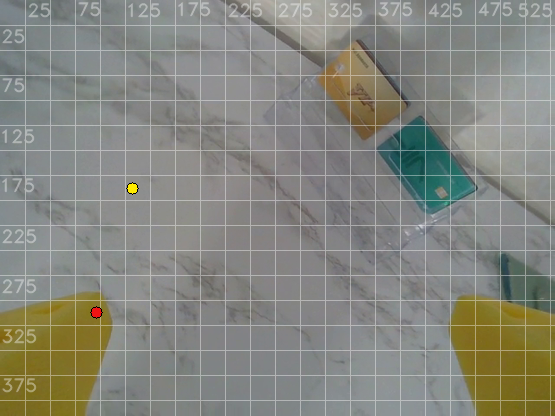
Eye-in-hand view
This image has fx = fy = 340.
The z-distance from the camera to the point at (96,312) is 3.5 inches.
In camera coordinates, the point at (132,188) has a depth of 10.4 inches.
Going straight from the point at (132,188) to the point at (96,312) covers 7.6 inches.
